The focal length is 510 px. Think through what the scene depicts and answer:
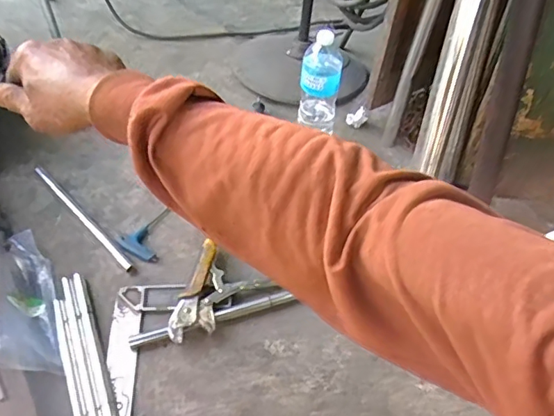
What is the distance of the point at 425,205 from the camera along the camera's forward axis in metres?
0.30

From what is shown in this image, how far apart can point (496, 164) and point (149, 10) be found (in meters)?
1.01

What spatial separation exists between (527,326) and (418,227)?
0.08 meters

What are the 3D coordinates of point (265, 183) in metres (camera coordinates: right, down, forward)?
(-0.007, -0.017, 0.347)

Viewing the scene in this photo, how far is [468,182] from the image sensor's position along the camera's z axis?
3.459ft

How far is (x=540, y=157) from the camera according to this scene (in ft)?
3.33

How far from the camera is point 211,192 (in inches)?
14.48

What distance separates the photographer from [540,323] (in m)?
0.23

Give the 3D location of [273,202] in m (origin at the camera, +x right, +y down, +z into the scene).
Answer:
(-0.002, -0.004, 0.351)

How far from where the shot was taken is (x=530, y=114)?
957mm

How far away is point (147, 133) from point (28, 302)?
1.939 ft

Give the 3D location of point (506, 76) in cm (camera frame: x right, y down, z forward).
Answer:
(41.2, -23.5, 88.7)

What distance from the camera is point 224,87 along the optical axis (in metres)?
1.24

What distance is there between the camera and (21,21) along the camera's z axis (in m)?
1.33

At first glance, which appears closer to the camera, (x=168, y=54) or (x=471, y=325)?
(x=471, y=325)

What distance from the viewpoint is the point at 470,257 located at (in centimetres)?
26.2

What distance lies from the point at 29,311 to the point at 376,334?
0.66 m

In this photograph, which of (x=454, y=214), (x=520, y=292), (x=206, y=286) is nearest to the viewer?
(x=520, y=292)

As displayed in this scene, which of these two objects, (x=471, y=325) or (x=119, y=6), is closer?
(x=471, y=325)

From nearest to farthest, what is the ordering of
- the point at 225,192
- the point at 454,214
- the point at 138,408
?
1. the point at 454,214
2. the point at 225,192
3. the point at 138,408

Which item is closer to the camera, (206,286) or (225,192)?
(225,192)

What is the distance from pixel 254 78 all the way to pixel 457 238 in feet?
3.26

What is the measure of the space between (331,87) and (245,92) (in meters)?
0.27
